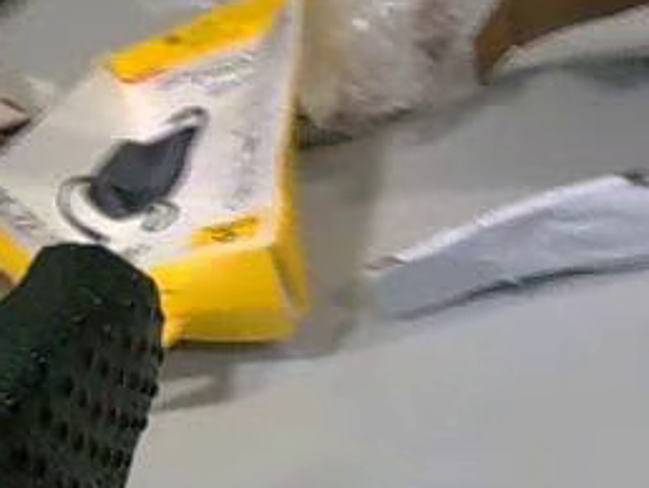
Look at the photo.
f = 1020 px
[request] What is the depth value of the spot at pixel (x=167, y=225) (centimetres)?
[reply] It's about 32.0 centimetres away.
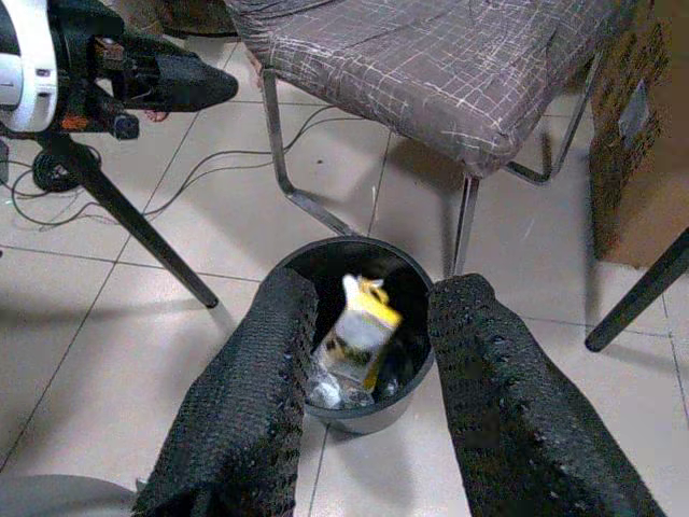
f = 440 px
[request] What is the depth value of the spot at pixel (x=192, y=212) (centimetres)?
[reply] It's about 100.4 centimetres away.
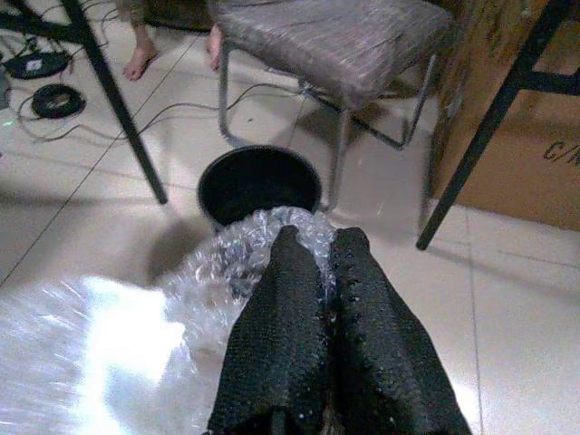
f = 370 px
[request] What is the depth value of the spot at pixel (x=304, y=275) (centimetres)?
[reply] It's about 7.0 centimetres away.
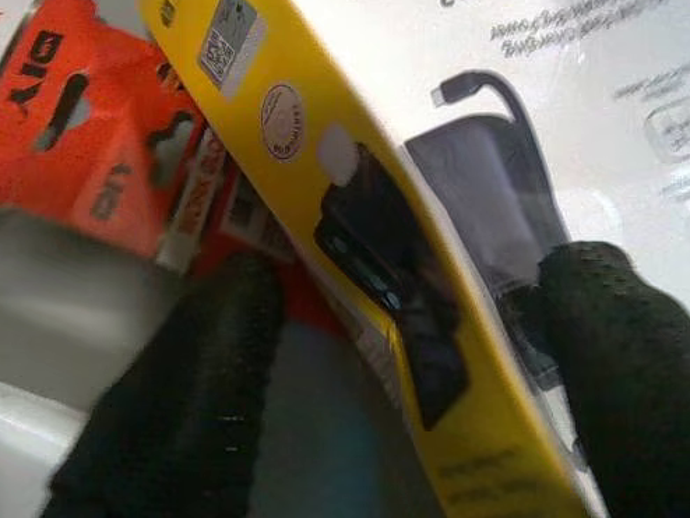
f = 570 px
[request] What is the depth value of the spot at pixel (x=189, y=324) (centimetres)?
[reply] It's about 7.7 centimetres away.
